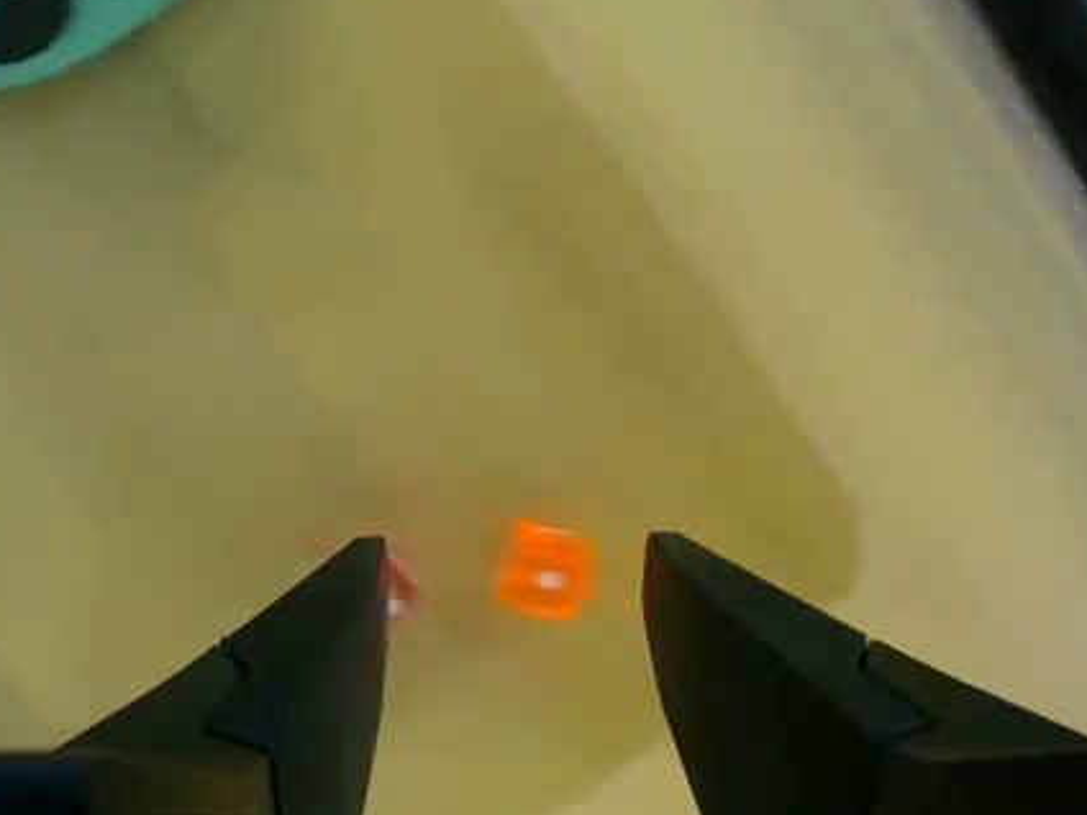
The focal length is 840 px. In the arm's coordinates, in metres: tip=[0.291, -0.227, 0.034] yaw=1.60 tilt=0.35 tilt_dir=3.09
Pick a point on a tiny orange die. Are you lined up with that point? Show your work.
Tiny orange die: at (537, 572)
Going straight down, the gripper lands at: (505, 542)
Gap right in the image: about 0.006 m
Gap up in the image: about -0.005 m
Image right, in the arm's axes = (cos(yaw), sin(yaw)) = (cos(1.60), sin(1.60)) = (-0.029, 1.000)
Image up, in the arm's axes = (-sin(yaw), cos(yaw)) = (-1.000, -0.029)
Move = gap right * image right + gap up * image up = 0.006 * (-0.029, 1.000) + (-0.005) * (-1.000, -0.029) = (0.005, 0.006) m
Goal = tip + move = (0.291, -0.227) + (0.005, 0.006) = (0.296, -0.221) m
Length of the move = sqrt(0.005^2 + 0.006^2) = 0.008 m
Lined up (within 0.02 m)? 0.008 < 0.02, so yes
